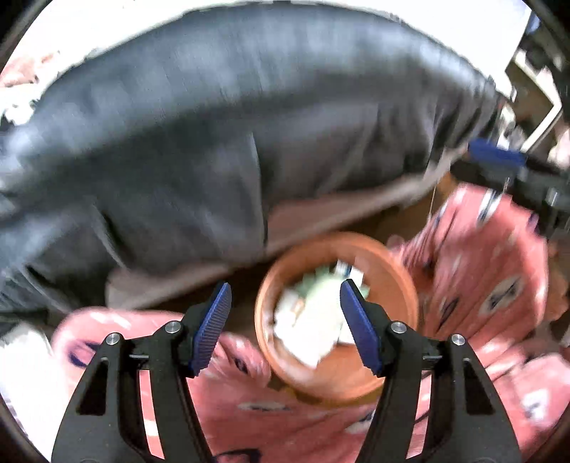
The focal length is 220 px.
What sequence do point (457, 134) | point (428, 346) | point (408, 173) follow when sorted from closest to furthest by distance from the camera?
point (428, 346) → point (408, 173) → point (457, 134)

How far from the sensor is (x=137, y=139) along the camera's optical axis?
8.5cm

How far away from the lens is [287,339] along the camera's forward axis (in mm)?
364

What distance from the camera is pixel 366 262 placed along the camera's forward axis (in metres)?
0.34

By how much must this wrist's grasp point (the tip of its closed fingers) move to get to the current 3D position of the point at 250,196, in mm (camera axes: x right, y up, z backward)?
(-26, 60, -25)

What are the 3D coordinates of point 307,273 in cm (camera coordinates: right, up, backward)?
(3.9, -7.8, -40.1)

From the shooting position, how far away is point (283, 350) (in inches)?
13.80

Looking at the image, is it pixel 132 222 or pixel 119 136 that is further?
pixel 132 222

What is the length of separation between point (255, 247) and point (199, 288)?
35.9cm

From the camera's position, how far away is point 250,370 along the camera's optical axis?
306mm

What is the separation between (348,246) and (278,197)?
0.16 meters

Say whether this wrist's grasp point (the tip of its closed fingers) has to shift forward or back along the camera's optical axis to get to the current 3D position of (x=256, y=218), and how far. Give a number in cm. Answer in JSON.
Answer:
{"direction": "forward", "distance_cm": 5.0}

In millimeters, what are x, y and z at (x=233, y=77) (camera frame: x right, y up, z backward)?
(-27, 77, -88)

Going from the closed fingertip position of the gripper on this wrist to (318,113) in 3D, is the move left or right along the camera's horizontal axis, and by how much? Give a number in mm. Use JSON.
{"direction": "right", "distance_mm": 21}

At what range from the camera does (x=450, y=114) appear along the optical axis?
21.0cm

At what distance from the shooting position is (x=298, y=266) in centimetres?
37.3

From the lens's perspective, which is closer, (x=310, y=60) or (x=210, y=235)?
(x=310, y=60)

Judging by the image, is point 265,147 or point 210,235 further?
point 210,235

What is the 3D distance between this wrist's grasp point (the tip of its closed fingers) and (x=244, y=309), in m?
0.40

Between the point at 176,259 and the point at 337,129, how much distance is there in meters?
0.17

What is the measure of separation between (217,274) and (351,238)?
265mm

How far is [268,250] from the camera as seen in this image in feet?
1.38

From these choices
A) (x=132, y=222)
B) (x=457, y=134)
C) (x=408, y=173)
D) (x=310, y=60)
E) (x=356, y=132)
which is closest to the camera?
(x=310, y=60)

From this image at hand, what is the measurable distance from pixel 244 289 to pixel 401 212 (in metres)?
0.51

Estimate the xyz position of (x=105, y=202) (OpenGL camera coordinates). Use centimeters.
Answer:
(-10.9, 1.7, -9.7)

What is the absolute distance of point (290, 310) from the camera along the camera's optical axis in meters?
0.39

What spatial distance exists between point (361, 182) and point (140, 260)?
0.25 meters
